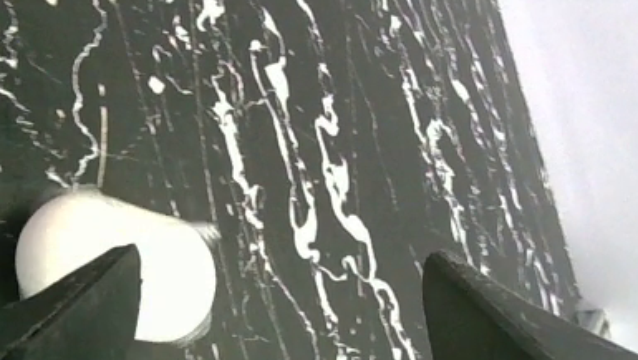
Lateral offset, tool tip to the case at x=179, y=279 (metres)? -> From here, 0.032 m left.
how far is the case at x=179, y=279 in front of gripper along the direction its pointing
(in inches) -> The case at x=179, y=279: 1.0 in.
